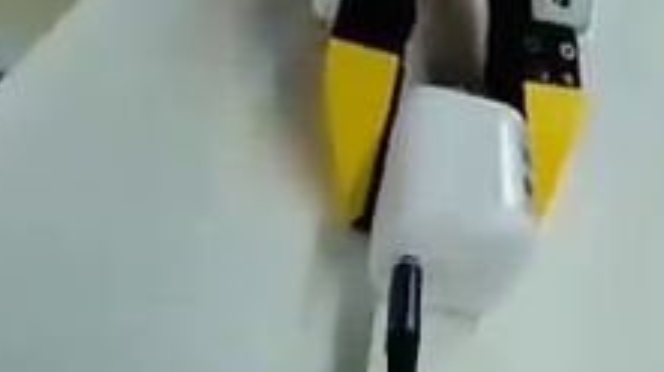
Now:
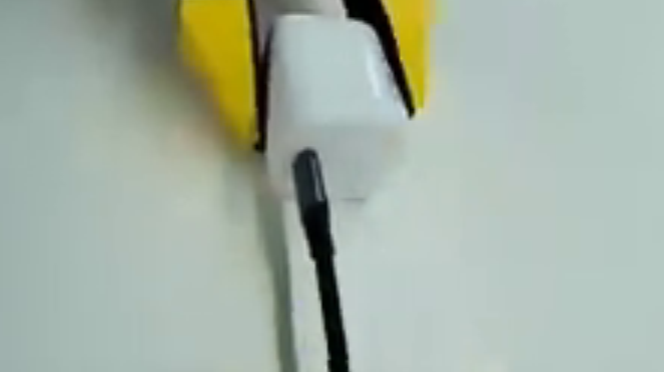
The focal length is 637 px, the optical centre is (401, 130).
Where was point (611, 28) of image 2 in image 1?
out of view
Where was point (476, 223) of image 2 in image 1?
out of view
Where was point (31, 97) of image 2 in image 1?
[232, 155]
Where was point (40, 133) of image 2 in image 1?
[243, 200]
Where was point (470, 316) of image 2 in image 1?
out of view
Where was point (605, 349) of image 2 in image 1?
out of view
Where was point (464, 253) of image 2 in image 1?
out of view
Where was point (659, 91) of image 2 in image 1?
out of view
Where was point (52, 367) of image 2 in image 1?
out of view
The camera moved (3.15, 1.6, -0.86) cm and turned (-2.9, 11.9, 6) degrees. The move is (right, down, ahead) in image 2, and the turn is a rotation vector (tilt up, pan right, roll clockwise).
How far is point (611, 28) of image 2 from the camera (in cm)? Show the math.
Match in image 1: out of view, so can't triangulate
Depth: about 35.9 cm
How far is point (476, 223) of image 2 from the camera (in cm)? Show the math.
Match in image 1: out of view, so can't triangulate
Depth: about 20.0 cm
